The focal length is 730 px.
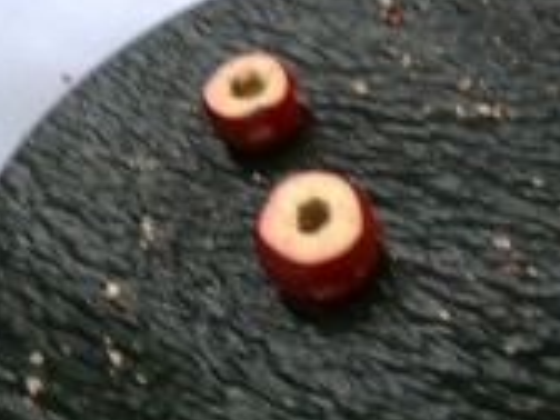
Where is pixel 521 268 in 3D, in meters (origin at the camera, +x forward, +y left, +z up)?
(0.173, -0.056, -0.013)

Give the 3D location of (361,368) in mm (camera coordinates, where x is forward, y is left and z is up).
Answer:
(171, -18, -36)

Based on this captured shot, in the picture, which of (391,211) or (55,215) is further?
(55,215)

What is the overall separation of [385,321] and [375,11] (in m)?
0.110

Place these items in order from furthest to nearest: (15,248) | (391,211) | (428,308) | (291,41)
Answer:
(291,41) → (15,248) → (391,211) → (428,308)

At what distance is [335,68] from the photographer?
0.232 m

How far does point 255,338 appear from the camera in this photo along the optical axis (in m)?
0.185

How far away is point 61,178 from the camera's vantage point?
0.232 meters

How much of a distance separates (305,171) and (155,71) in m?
0.072

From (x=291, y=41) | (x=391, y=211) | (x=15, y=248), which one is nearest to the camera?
(x=391, y=211)

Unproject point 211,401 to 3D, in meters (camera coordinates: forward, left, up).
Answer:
(0.177, 0.016, -0.045)

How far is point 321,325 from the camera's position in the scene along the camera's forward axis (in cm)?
18.2

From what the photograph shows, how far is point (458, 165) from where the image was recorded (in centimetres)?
19.7

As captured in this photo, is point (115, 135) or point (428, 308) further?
point (115, 135)

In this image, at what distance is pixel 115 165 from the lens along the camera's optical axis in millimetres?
234

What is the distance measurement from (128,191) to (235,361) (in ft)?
0.235

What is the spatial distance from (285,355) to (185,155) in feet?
0.261

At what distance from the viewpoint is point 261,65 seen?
220mm

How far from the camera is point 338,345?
0.580 ft

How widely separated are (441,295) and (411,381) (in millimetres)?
23

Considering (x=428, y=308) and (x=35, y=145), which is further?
(x=35, y=145)

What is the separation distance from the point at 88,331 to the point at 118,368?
16mm

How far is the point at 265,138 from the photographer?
215 mm
